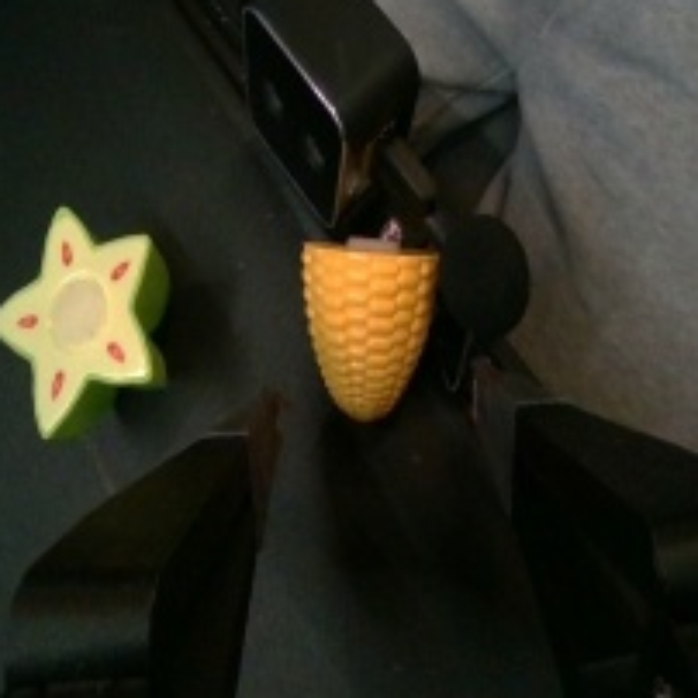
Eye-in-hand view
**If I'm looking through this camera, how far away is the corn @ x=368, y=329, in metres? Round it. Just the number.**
0.15

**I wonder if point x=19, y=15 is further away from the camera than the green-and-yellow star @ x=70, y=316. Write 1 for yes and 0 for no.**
1

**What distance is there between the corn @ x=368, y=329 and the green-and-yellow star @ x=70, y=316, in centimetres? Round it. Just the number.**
9

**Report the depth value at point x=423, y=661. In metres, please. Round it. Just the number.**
0.17

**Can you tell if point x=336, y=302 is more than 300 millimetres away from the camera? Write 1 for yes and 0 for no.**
0

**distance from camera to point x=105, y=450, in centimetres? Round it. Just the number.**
18

